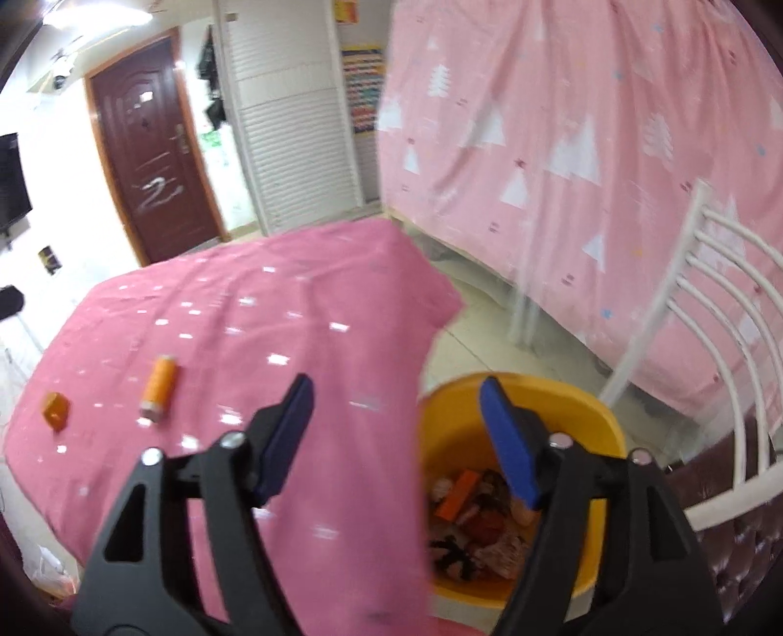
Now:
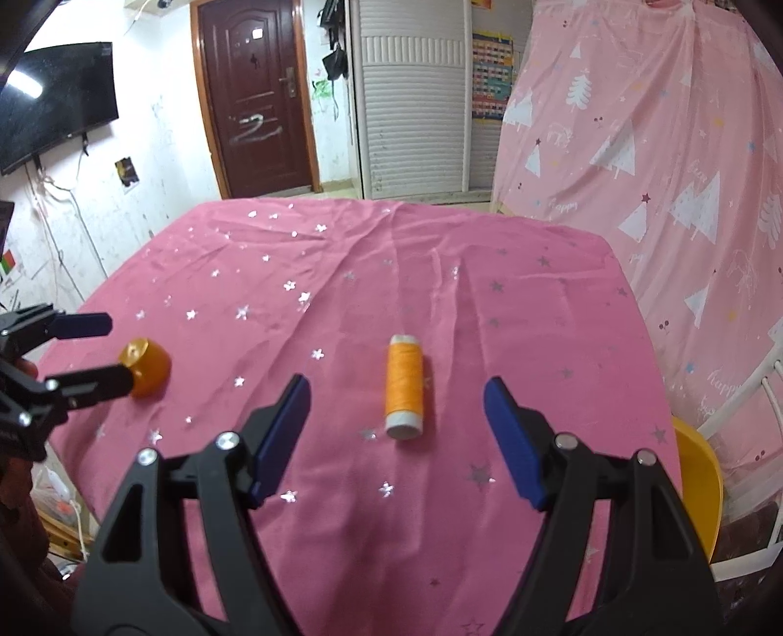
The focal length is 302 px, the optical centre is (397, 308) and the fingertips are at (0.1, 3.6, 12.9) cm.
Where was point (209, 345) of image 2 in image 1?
[88, 388]
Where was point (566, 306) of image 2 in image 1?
[304, 299]
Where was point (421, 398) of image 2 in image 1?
[160, 392]
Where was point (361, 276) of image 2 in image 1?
[167, 319]
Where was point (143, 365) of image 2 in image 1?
[55, 409]
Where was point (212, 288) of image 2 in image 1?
[93, 350]
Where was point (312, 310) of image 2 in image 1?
[138, 351]
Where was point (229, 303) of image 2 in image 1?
[100, 358]
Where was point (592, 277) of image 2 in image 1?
[349, 264]
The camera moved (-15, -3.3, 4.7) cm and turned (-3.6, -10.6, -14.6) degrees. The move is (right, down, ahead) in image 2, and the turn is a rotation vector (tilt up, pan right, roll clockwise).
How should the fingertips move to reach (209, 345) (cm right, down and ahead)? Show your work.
Match in image 1: (88, 388)
Lens distortion: too large to triangulate
Depth by eye ≈ 17.7 cm
Right of the camera ≈ -13.0 cm
Down from the camera ≈ 2.5 cm
Offset = (right, down, depth) − fingertips = (-13.0, 2.5, 17.7) − (0.1, 3.6, 12.9) = (-13.1, -1.1, 4.8) cm
Between the fingers? no
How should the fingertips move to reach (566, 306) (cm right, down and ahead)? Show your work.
Match in image 1: (304, 299)
Lens distortion: too large to triangulate
Depth by eye ≈ 19.7 cm
Right of the camera ≈ 12.4 cm
Down from the camera ≈ -0.2 cm
Offset = (right, down, depth) − fingertips = (12.4, -0.2, 19.7) − (0.1, 3.6, 12.9) = (12.3, -3.8, 6.8) cm
Between the fingers? no
